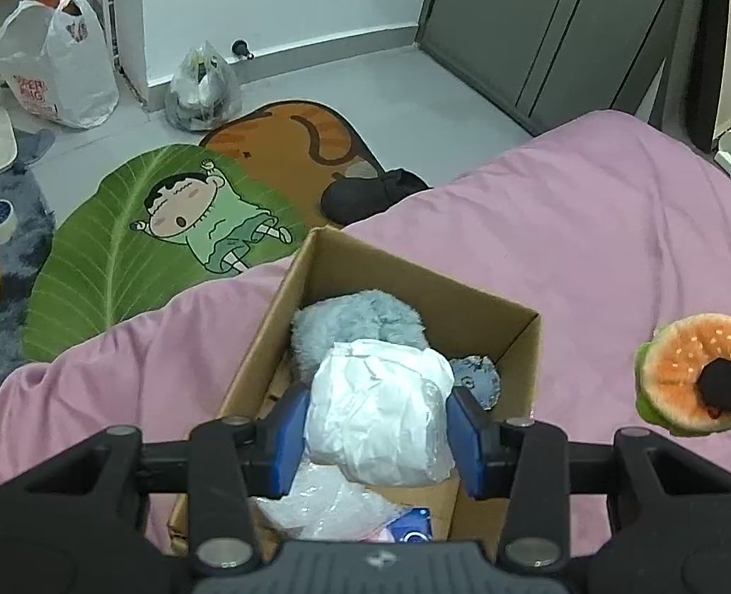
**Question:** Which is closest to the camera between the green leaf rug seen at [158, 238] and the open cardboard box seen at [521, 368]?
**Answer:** That's the open cardboard box.

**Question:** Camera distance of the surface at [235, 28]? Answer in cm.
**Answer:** Its depth is about 118.0cm.

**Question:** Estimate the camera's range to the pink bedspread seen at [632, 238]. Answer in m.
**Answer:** I'd say 0.495m.

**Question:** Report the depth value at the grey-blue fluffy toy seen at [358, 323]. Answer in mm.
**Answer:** About 309mm.

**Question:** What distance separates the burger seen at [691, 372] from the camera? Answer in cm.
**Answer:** It's about 17.7cm away.

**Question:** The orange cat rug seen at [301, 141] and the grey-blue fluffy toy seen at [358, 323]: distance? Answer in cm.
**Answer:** Around 98.3cm.

